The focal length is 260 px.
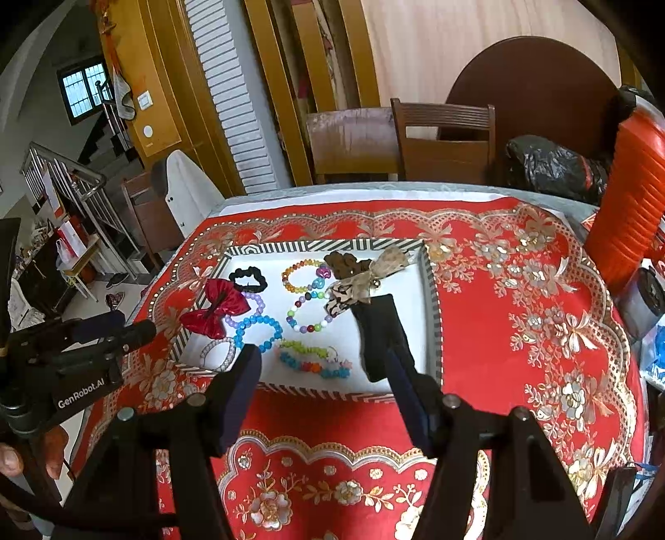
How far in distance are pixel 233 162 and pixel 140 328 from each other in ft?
3.83

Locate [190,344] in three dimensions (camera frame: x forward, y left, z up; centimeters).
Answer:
(31.7, 20.5, -10.6)

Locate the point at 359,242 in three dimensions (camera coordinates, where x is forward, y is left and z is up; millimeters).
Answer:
(381, -41, 42)

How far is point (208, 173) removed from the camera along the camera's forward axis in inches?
41.30

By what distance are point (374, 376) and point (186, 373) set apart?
0.26 meters

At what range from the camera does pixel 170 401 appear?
26.3 centimetres

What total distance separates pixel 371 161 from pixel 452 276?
29.06 inches

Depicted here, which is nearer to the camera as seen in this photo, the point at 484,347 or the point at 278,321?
the point at 484,347

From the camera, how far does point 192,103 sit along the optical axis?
845 millimetres

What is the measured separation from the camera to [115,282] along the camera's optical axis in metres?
1.91

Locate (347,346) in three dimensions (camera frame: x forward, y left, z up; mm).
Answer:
(294, -19, -91)

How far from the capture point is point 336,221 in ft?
1.63

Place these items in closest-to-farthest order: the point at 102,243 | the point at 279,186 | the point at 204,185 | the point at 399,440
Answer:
the point at 399,440
the point at 204,185
the point at 279,186
the point at 102,243

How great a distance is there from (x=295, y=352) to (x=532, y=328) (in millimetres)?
318

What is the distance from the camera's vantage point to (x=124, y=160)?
2374 millimetres

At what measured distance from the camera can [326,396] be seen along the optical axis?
0.825ft

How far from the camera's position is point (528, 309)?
0.28 m

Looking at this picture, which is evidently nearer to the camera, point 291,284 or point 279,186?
point 291,284

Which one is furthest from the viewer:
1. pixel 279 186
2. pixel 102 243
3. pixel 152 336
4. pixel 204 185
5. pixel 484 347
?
pixel 102 243

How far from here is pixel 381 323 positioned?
280 mm

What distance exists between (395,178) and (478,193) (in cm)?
54.0

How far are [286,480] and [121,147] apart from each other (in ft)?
13.53

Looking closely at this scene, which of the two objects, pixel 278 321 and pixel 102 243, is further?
pixel 102 243
